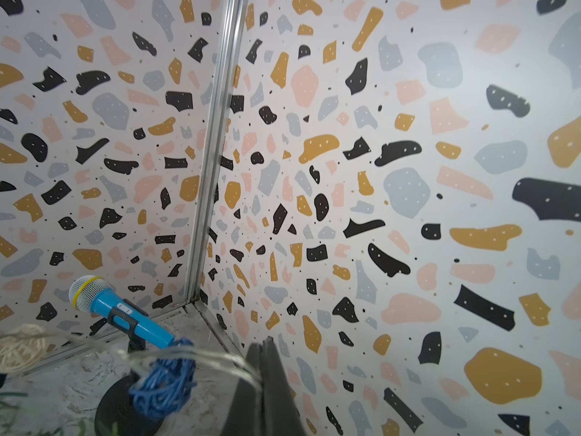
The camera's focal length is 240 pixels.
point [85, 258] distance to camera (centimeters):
46.5
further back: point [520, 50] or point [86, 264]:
point [86, 264]
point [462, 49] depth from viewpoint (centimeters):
29.6
